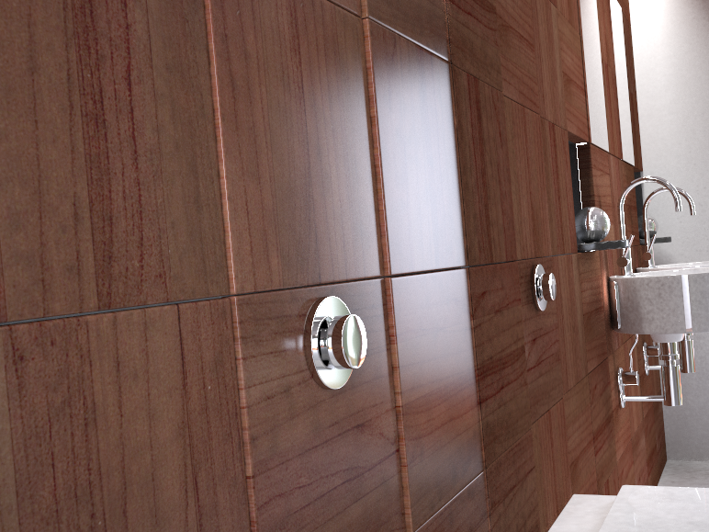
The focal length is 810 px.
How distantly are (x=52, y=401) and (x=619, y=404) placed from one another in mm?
862

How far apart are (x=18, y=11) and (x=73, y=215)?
135 mm

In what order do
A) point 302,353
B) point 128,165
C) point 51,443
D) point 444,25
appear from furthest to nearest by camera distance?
1. point 444,25
2. point 302,353
3. point 128,165
4. point 51,443

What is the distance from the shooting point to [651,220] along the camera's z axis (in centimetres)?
114

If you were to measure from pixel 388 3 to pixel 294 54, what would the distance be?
27cm

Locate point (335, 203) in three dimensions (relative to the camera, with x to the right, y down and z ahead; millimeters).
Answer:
(-20, -69, 898)

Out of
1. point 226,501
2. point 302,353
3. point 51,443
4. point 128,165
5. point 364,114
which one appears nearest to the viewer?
point 51,443

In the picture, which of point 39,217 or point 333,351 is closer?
point 39,217

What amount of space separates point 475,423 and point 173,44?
776 millimetres

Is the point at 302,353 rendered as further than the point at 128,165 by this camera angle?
Yes

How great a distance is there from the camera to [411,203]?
108 cm

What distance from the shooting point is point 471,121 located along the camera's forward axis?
1249mm

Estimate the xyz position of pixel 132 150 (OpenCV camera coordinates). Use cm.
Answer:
(-17, -9, 62)

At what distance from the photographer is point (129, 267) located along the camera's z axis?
0.61m

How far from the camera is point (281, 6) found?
83cm

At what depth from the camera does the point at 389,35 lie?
1054 millimetres

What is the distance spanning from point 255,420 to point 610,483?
0.67 m

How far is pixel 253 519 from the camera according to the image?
28.3 inches

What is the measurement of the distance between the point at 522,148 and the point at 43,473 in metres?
0.88

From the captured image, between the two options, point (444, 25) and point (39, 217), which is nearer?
point (39, 217)

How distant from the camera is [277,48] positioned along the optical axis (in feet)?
2.67

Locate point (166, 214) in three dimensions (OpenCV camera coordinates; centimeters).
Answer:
(-15, -4, 65)

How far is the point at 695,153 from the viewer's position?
3.63ft
